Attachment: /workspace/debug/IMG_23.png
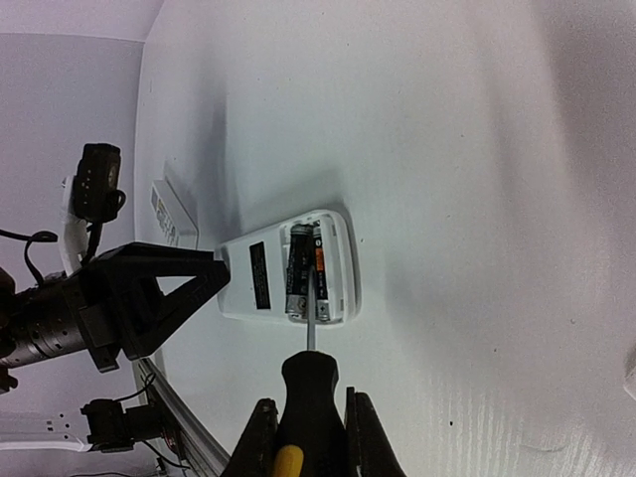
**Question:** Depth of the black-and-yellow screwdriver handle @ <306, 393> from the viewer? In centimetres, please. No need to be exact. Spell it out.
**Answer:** Nine centimetres

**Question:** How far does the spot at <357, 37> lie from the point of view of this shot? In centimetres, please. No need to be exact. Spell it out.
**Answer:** Fourteen centimetres

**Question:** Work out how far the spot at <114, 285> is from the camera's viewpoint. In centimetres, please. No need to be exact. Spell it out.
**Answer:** Eighteen centimetres

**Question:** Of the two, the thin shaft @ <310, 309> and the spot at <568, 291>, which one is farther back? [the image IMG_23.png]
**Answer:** The thin shaft @ <310, 309>

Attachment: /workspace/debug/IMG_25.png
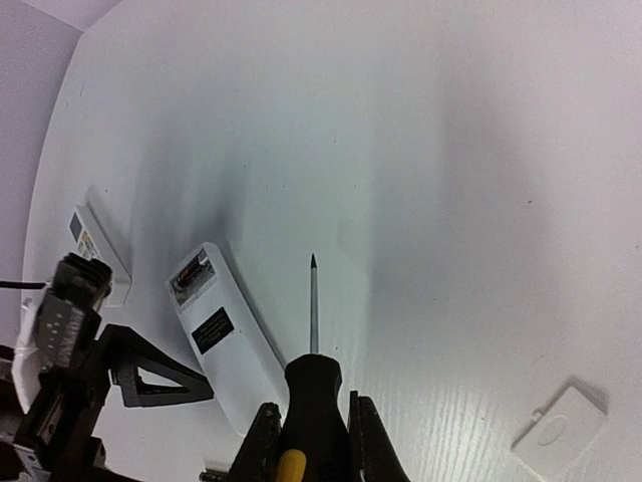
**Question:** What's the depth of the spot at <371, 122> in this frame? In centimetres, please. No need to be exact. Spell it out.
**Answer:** Twenty centimetres

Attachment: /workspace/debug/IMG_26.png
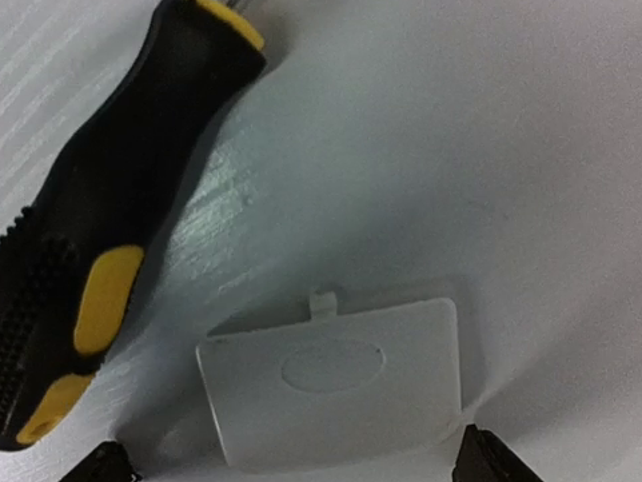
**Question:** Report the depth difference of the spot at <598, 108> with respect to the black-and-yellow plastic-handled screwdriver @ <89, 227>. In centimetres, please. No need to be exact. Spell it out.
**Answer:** Two centimetres

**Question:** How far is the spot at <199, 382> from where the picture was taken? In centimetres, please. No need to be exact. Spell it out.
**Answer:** Nine centimetres

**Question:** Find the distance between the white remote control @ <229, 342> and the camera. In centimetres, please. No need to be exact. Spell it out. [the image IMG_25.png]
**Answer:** Twenty-one centimetres

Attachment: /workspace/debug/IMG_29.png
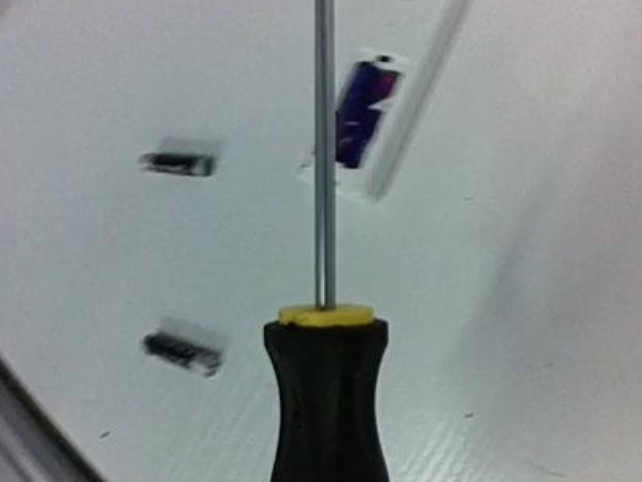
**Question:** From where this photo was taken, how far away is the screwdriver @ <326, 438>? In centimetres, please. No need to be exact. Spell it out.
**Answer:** Seven centimetres

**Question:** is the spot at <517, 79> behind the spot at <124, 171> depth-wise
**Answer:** Nope

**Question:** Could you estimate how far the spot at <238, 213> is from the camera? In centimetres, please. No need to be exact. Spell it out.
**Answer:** Twenty-seven centimetres

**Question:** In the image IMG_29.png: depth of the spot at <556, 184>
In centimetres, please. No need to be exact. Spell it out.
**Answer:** Twenty-one centimetres

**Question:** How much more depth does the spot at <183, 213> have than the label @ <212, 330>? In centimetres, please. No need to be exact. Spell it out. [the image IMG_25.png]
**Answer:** Five centimetres

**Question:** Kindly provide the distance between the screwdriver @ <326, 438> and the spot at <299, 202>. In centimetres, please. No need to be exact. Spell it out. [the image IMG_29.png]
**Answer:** Nineteen centimetres

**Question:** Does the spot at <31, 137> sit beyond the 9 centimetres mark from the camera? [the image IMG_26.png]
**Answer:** Nope

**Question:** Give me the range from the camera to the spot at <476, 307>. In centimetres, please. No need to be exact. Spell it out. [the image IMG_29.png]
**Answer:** Twenty-two centimetres

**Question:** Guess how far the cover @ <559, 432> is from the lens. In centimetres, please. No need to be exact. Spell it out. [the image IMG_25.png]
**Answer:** Thirteen centimetres

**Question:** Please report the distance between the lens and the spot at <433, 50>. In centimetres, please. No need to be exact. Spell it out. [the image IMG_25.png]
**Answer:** Nineteen centimetres

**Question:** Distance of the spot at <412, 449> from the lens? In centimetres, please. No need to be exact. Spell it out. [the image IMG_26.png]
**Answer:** Ten centimetres

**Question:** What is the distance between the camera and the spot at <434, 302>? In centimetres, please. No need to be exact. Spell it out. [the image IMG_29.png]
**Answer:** Twenty-two centimetres

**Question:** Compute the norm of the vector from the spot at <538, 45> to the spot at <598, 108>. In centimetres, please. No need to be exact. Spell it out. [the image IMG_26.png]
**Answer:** Two centimetres

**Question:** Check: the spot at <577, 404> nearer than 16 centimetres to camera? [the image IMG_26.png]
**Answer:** Yep

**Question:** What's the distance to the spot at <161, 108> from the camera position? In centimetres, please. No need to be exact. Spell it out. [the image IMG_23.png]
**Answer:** Forty-five centimetres

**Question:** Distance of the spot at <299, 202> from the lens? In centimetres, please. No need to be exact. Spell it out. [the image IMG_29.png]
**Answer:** Twenty-six centimetres

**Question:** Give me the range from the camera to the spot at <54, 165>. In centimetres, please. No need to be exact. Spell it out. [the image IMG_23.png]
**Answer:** Fifty-six centimetres

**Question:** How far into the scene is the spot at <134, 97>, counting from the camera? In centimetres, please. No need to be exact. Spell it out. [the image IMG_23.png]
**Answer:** Sixty-seven centimetres

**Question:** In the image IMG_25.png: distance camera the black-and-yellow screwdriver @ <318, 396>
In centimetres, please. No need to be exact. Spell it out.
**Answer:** Nine centimetres

